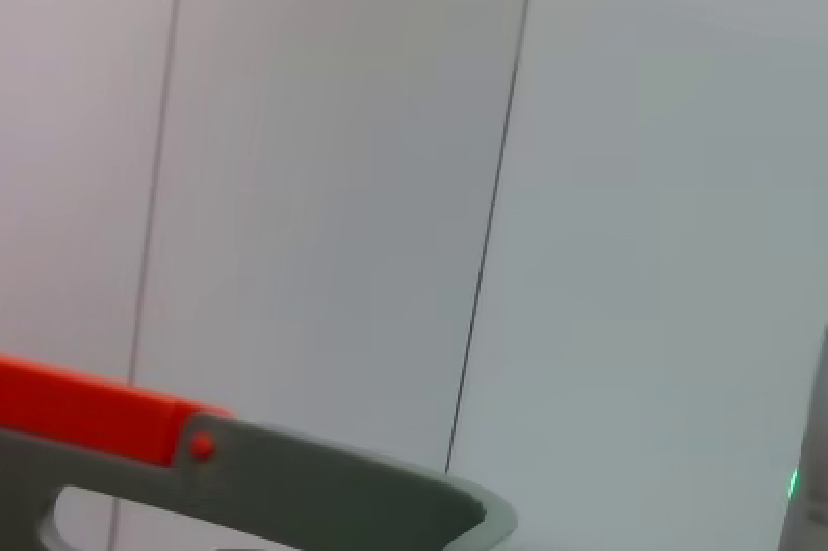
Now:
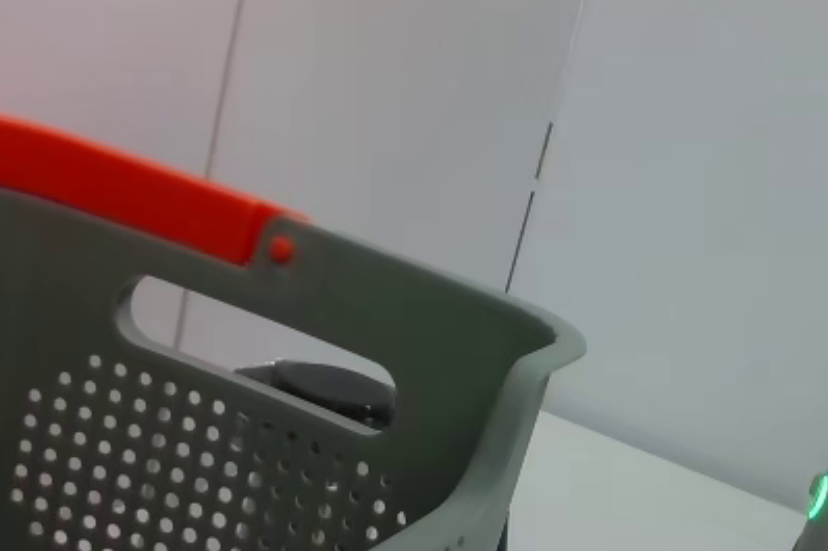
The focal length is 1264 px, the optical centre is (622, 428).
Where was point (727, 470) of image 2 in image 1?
out of view
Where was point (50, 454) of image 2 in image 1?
out of view
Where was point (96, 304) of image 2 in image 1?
[19, 519]
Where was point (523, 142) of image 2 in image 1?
[454, 294]
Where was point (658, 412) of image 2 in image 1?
[614, 546]
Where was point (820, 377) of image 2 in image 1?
[771, 496]
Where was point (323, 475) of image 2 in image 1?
out of view
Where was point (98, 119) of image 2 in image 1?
[15, 328]
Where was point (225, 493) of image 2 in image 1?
out of view
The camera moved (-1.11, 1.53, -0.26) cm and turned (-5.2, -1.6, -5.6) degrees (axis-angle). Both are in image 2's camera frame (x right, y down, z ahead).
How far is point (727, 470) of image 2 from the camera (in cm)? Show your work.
In image 1: out of view, so can't triangulate
Depth by eye ≈ 94.0 cm
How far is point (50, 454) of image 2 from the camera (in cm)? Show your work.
In image 1: out of view, so can't triangulate
Depth by eye ≈ 46.9 cm
